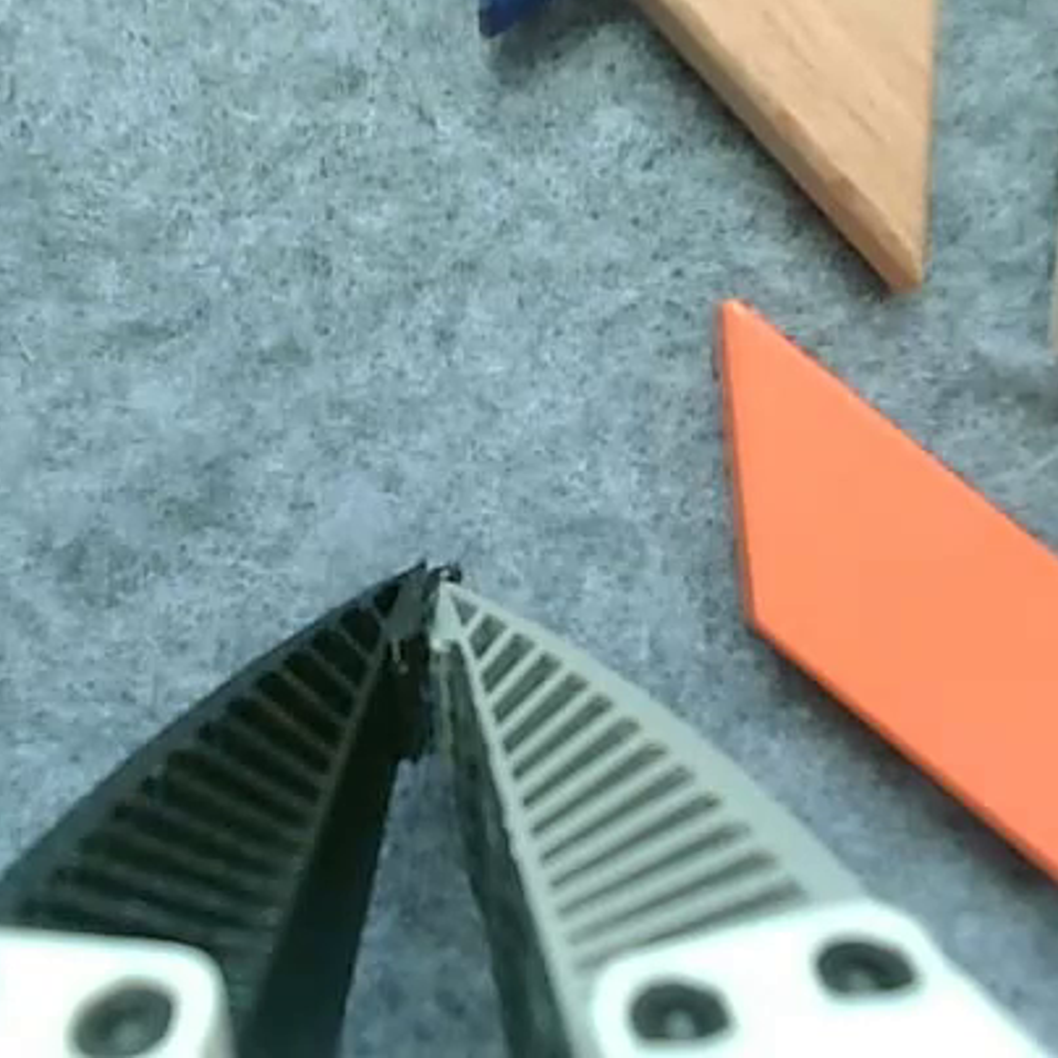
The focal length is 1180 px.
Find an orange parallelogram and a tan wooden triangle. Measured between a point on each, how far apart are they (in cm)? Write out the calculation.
Orange parallelogram: pixel (891, 580), depth ≈ 12.1 cm
Tan wooden triangle: pixel (815, 43), depth ≈ 12.4 cm
Difference across the image ≈ 5.6 cm
Depth difference = 12.4 - 12.1 = 0.3 cm
Straight-line distance = sqrt(difference across the image^2 + depth difference^2) = sqrt(5.6^2 + 0.3^2) = 5.6 cm
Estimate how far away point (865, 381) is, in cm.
13.1
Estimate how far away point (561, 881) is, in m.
0.08
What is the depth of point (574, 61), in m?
0.13
